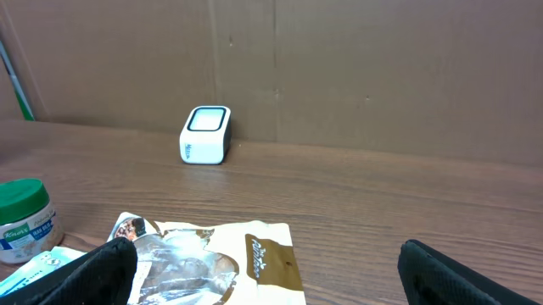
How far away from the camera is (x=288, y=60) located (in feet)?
1.893

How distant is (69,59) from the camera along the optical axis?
748mm

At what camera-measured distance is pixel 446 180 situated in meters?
0.483

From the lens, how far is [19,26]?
75.1cm

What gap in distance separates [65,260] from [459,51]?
667 mm

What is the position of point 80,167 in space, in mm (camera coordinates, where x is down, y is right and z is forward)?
(33, -387, 560)

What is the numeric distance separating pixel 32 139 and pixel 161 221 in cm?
57.1

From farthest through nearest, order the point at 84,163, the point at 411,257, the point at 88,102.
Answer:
the point at 88,102
the point at 84,163
the point at 411,257

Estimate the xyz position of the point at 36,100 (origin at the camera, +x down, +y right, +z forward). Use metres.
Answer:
(-0.159, -0.726, 0.849)

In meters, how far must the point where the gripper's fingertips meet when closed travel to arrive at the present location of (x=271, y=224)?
0.302

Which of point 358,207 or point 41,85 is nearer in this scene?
point 358,207

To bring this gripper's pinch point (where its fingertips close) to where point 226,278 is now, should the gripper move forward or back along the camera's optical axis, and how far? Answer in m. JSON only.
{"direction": "forward", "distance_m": 0.185}

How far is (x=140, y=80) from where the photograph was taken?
0.705 m

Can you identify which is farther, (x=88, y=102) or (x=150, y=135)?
(x=88, y=102)

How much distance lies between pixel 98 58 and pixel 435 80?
796 millimetres

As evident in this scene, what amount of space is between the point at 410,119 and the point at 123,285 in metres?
0.584

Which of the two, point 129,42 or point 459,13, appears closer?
point 459,13

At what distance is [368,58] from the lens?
0.533 m

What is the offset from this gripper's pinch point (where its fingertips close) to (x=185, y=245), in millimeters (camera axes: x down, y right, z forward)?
(76, -99, 229)

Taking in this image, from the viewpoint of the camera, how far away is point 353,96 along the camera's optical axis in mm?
569

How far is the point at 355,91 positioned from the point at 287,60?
6.07 inches

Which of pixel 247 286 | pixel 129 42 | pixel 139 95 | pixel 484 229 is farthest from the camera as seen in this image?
pixel 139 95

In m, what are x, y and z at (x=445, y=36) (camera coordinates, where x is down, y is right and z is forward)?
(-0.205, 0.313, 0.483)

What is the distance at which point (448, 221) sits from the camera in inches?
15.21

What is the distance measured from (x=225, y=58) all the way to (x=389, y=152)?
1.363 ft

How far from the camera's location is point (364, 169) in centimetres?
52.7

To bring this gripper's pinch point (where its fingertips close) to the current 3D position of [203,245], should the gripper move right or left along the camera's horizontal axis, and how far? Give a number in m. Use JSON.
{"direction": "left", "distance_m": 0.077}
